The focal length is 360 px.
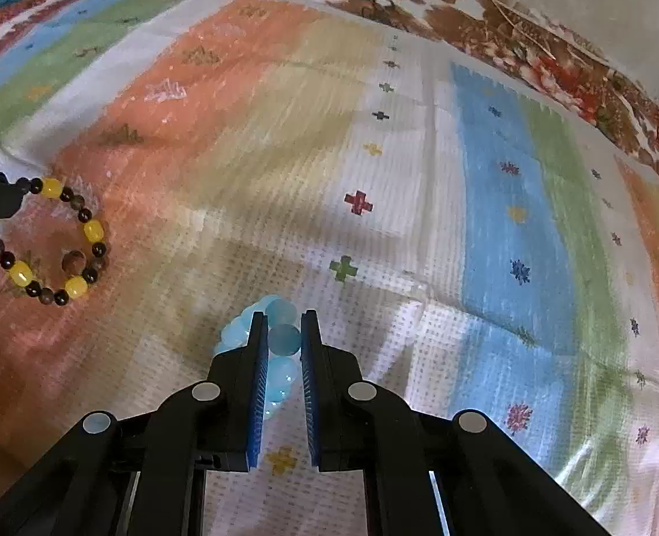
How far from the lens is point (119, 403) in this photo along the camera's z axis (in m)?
0.150

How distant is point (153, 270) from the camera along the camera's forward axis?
0.189 metres

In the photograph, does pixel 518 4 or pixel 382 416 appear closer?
pixel 382 416

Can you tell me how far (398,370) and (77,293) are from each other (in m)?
0.189

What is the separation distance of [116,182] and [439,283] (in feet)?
0.754

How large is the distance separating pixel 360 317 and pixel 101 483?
0.545ft

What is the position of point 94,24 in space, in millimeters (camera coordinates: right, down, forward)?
(-300, -316, 304)

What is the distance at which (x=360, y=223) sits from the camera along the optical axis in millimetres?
233

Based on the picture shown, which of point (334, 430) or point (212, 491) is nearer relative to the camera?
point (334, 430)

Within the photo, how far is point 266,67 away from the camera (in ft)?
1.005

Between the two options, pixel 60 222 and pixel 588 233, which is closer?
pixel 60 222

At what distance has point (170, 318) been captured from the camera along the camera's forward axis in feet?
0.588

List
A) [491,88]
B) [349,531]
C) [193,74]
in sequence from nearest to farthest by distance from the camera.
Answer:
[349,531] < [193,74] < [491,88]

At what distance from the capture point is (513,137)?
0.354m

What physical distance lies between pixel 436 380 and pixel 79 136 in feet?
1.022

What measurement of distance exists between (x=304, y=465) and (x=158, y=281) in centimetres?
12.9

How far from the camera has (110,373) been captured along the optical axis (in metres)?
0.157

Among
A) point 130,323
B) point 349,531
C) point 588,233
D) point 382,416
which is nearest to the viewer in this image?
point 382,416

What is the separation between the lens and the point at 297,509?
0.474 feet

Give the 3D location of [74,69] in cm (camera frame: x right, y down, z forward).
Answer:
(-25.9, -20.3, 25.2)

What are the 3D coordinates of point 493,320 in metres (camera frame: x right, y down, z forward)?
(0.112, 0.037, 0.222)

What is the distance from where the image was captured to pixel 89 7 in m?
0.333

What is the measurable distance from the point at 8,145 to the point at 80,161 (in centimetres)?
8.6
